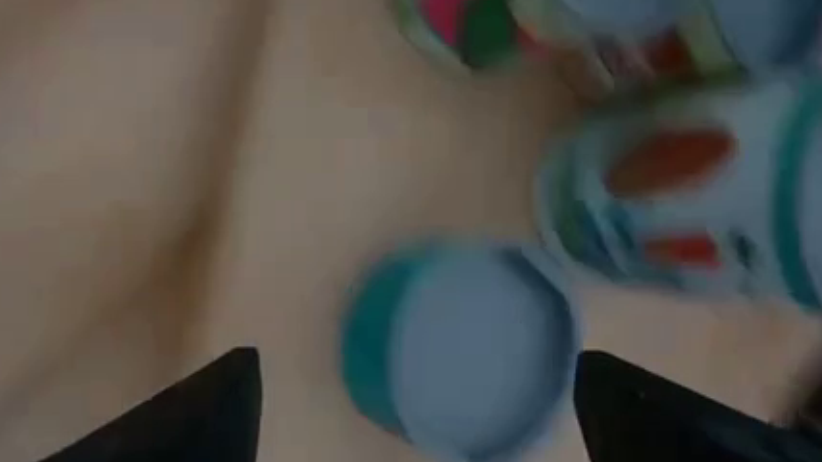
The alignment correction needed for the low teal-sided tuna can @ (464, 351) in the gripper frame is 1 in right and 1 in down.
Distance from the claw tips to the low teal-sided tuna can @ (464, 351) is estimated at 3 in.
